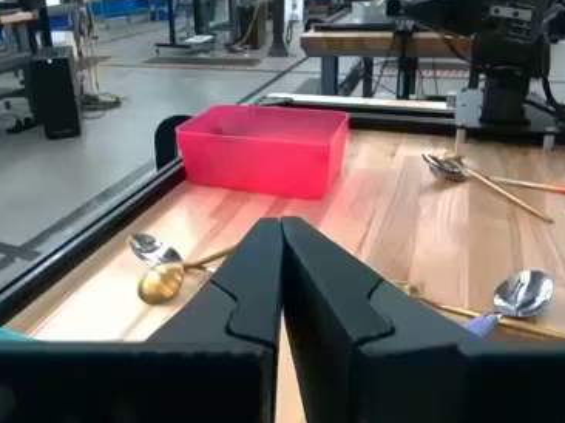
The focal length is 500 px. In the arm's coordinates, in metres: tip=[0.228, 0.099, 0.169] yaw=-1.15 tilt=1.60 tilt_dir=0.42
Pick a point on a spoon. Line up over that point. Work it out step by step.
Spoon: at (524, 294)
Going straight down, the gripper lands: below the image
Offset right in the image ≈ 0.187 m
Offset up in the image ≈ 0.214 m
Image right, in the arm's axes = (cos(yaw), sin(yaw)) = (cos(-1.15), sin(-1.15)) = (0.408, -0.913)
Image up, in the arm's axes = (-sin(yaw), cos(yaw)) = (0.913, 0.408)
Move = offset right * image right + offset up * image up = 0.187 * (0.408, -0.913) + 0.214 * (0.913, 0.408) = (0.272, -0.083) m
New position = tip + move = (0.228, 0.099) + (0.272, -0.083) = (0.500, 0.016) m
Length of the move = sqrt(0.272^2 + (-0.083)^2) = 0.284 m
Lined up before the move (within 0.02 m)? 0.284 >= 0.02, so no
